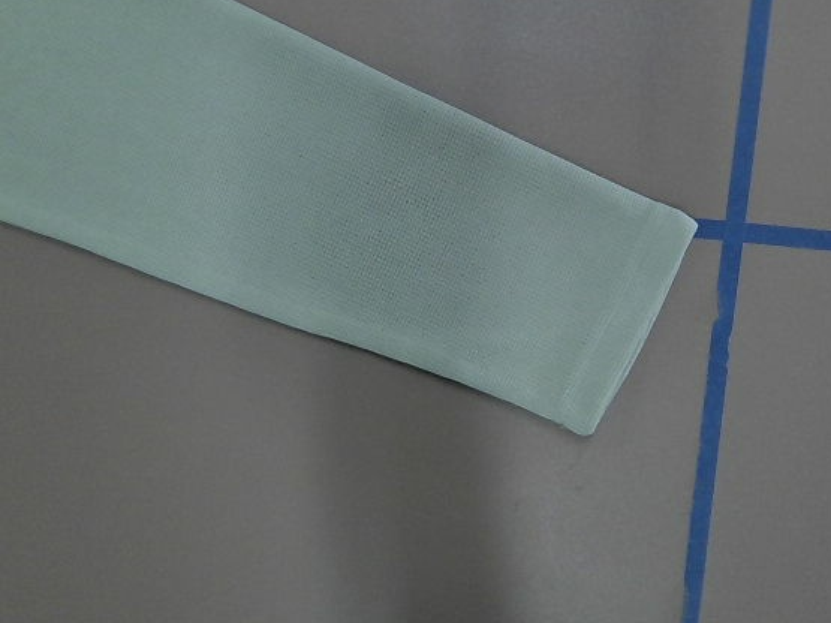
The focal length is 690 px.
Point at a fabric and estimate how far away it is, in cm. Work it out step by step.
Position in the image: (190, 141)
Opposite edges: (240, 306), (358, 63)
Apparent span = √((358 − 240)² + (306 − 63)²) = 270 px
Real span ≈ 14.1 cm
Distance from the camera = focal length × real span ÷ apparent span = 690 × 14.1 ÷ 270 = 36.0 cm
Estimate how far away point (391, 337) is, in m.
0.36
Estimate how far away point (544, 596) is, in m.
0.36
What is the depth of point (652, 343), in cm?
35.5
